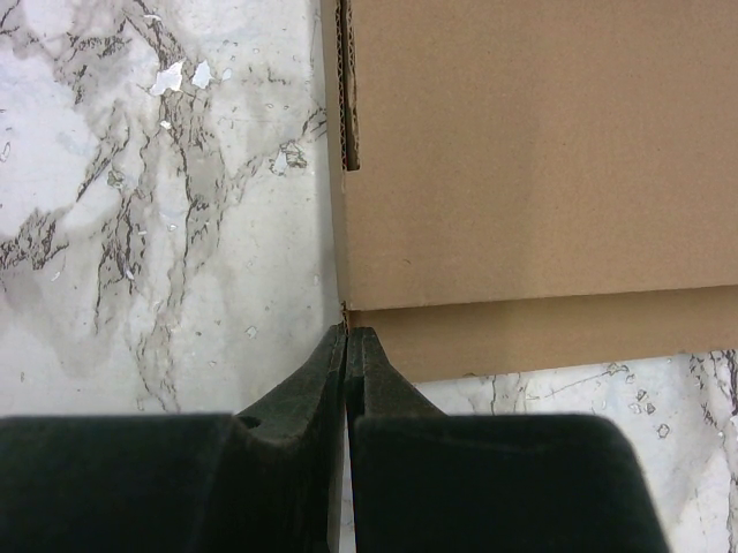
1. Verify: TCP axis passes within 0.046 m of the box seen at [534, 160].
no
